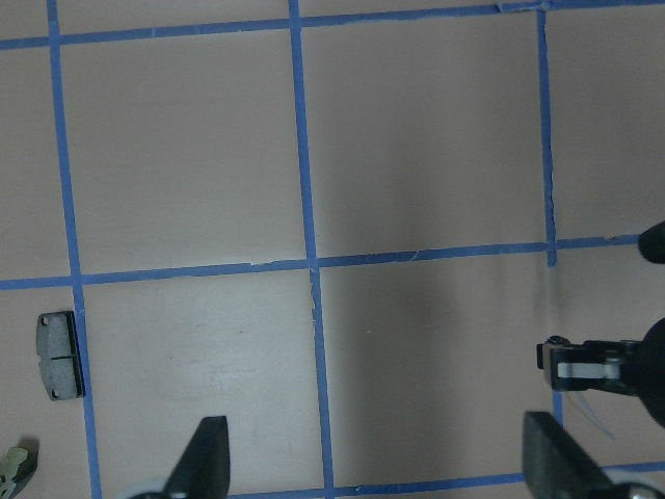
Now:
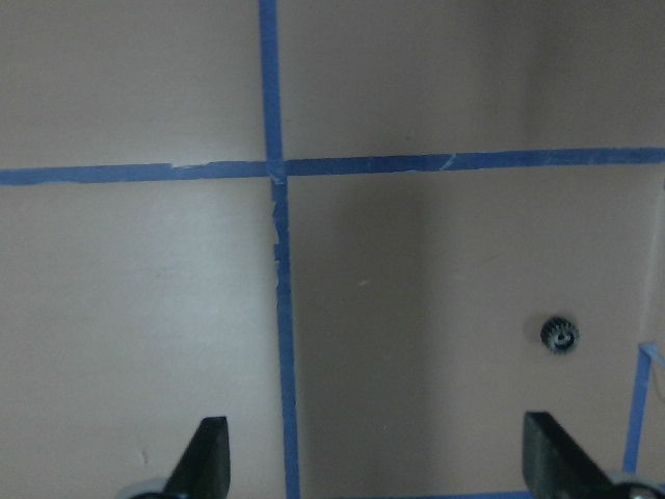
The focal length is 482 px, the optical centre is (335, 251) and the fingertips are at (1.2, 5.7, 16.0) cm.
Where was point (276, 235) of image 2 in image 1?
[313, 303]
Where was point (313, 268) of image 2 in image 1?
[337, 324]
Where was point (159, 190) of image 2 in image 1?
[240, 279]
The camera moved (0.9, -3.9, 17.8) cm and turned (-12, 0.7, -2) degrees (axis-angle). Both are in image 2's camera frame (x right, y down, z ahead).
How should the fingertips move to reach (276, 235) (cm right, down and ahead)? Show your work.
Match in image 1: (313, 303)
Lens distortion: small
Without the rotation = (313, 303) rotated by (12, -0.7, 2) degrees = (307, 201)
Shift in y = 201 - 235 = -34 px
Pixels from centre = 201 - 251 = -50 px
Depth = (focal length * move down - pixels from centre * move ahead) / shift = (482 * (-3.9) - (-50) * 17.8) / (-34) = (-1879.8 - (-890)) / (-34) = -989.8 / (-34) = 29.1 cm
Right of the camera = (x - centre x) * depth / focal length = (276 - 335) * 29.1 / 482 = -3.6 cm
Down from the camera = (y - centre y) * depth / focal length = (235 - 251) * 29.1 / 482 = -1.0 cm
From the fingertips = (right, down, depth) - fingertips = (-3.6, -1.0, 29.1) - (1.2, 5.7, 16.0) = (-4.8, -6.7, 13.1) cm
Between the fingers? no
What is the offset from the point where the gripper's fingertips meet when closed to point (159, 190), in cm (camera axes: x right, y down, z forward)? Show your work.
Match in image 1: (240, 279)
Lens distortion: small
Without the rotation = (240, 279) rotated by (12, -0.7, 2) degrees = (234, 174)
Shift in x = 234 - 159 = 75 px
Pixels from centre = 234 - 335 = -101 px
Depth = (focal length * move right - pixels from centre * move ahead) / shift = (482 * 0.9 - (-101) * 17.8) / 75 = (433.8 - (-1797.8)) / 75 = 2231.6 / 75 = 29.8 cm
Right of the camera = (x - centre x) * depth / focal length = (159 - 335) * 29.8 / 482 = -10.9 cm
Down from the camera = (y - centre y) * depth / focal length = (190 - 251) * 29.8 / 482 = -3.8 cm
From the fingertips = (right, down, depth) - fingertips = (-10.9, -3.8, 29.8) - (1.2, 5.7, 16.0) = (-12.1, -9.5, 13.8) cm
Between the fingers? no
